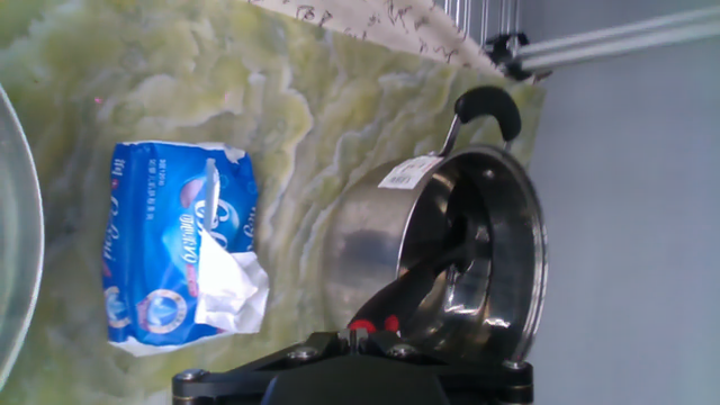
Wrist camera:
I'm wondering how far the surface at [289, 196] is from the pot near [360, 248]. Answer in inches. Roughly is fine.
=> 4 inches.
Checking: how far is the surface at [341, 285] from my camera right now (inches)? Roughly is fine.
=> 17 inches.
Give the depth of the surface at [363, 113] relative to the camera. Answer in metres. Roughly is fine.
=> 0.53 metres.
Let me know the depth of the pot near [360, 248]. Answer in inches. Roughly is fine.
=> 17 inches.
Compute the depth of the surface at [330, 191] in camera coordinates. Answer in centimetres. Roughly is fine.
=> 50 centimetres.
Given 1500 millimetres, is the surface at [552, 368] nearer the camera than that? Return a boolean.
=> True
